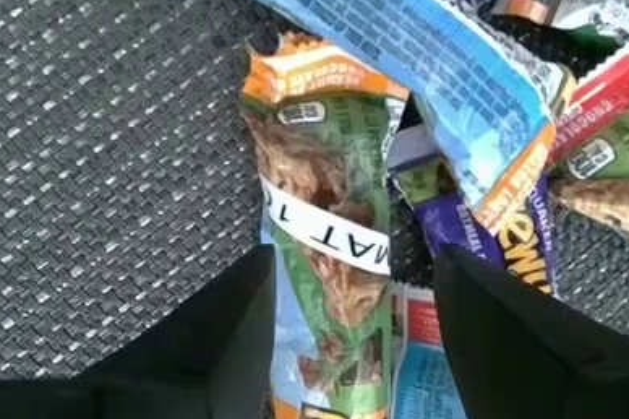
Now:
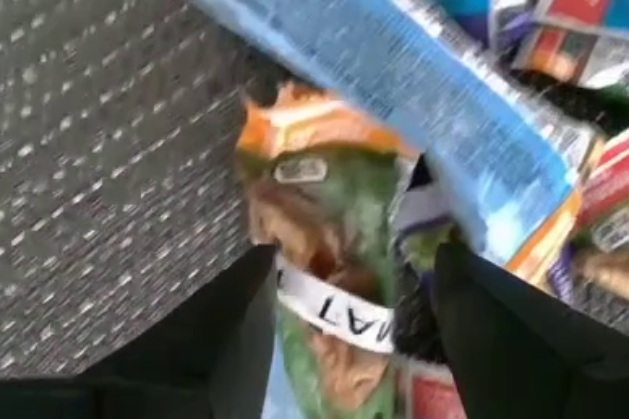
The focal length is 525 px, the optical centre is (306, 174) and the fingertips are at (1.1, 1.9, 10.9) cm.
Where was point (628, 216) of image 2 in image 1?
[599, 146]
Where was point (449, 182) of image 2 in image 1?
[435, 116]
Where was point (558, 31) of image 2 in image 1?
out of view
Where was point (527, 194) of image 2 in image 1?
[504, 124]
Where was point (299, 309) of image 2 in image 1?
[304, 238]
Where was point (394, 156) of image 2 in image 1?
[385, 98]
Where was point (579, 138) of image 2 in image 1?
[552, 73]
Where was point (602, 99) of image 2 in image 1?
[575, 40]
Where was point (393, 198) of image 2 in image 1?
[385, 136]
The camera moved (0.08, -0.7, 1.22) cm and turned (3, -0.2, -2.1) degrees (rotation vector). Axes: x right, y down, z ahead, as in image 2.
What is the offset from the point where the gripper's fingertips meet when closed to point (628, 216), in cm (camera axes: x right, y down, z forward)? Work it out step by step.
In image 1: (599, 146)
Lens distortion: small
Corrected for the turn = (599, 146) rotated by (-3, 0.2, 2.1) degrees = (601, 184)
Disparity in y = 184 - 216 = -32 px
Pixels from centre = 184 - 174 = 10 px
Depth = (focal length * move down - pixels from centre * move ahead) / disparity = (525 * (-0.7) - 10 * 1.22) / (-32) = (-367.5 - 12.2) / (-32) = -379.7 / (-32) = 11.9 cm
Right of the camera = (x - centre x) * depth / focal length = (628 - 306) * 11.9 / 525 = 7.3 cm
Down from the camera = (y - centre y) * depth / focal length = (216 - 174) * 11.9 / 525 = 1.0 cm
Offset = (right, down, depth) - fingertips = (7.3, 1.0, 11.9) - (1.1, 1.9, 10.9) = (6.2, -0.9, 1.0) cm
Between the fingers? no
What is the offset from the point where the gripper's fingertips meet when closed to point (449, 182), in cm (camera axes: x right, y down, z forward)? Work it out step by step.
In image 1: (435, 116)
Lens distortion: small
Corrected for the turn = (435, 116) rotated by (-3, 0.2, 2.1) degrees = (438, 148)
Disparity in y = 148 - 182 = -34 px
Pixels from centre = 148 - 174 = -26 px
Depth = (focal length * move down - pixels from centre * move ahead) / disparity = (525 * (-0.7) - (-26) * 1.22) / (-34) = (-367.5 - (-31.72)) / (-34) = -335.78 / (-34) = 9.9 cm
Right of the camera = (x - centre x) * depth / focal length = (449 - 306) * 9.9 / 525 = 2.7 cm
Down from the camera = (y - centre y) * depth / focal length = (182 - 174) * 9.9 / 525 = 0.2 cm
Offset = (right, down, depth) - fingertips = (2.7, 0.2, 9.9) - (1.1, 1.9, 10.9) = (1.6, -1.7, -1.0) cm
Between the fingers? no
